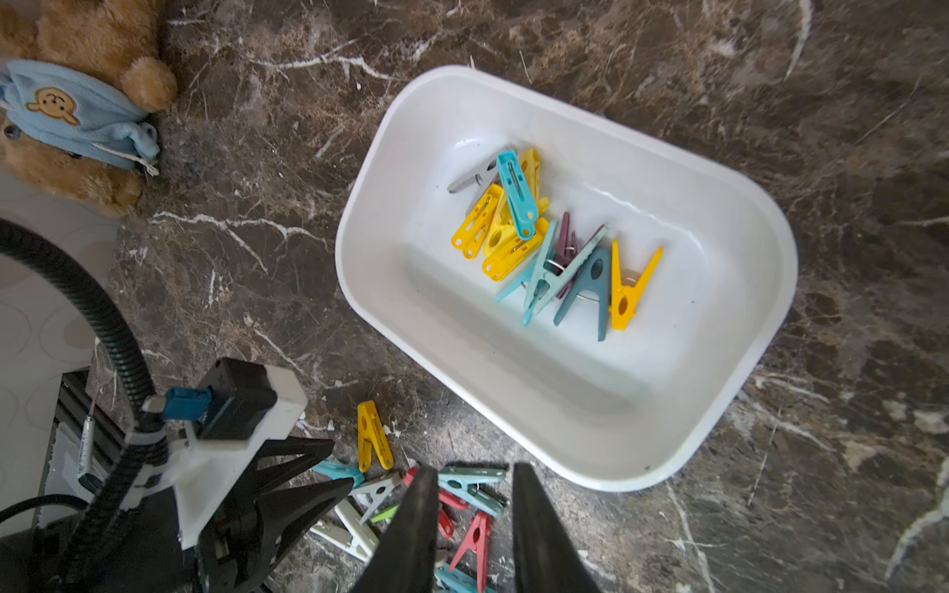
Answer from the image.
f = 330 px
(1) To center the gripper on the white storage box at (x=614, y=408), go left or right?
Solution: right
(2) Please report the distance between the lens and the teal clothespin at (x=459, y=480). No need to be exact. Write numbers in words.
Solution: two hundred fifty-seven millimetres
(3) How far laterally do the gripper fingers have to travel to be aligned with the yellow clothespin at (x=370, y=439)? No need to be exact. Write numbers in words.
Solution: left: ninety-one millimetres
(4) Relative to my fingertips, how far to the side is the teal clothespin at (x=459, y=480)? No need to be exact. Write numbers in words.
Solution: left: twelve millimetres
(5) What's the along-axis gap between the gripper tips and the yellow clothespin at (x=370, y=439)? No need to be exact. Write numbers in words.
Solution: one hundred forty-three millimetres
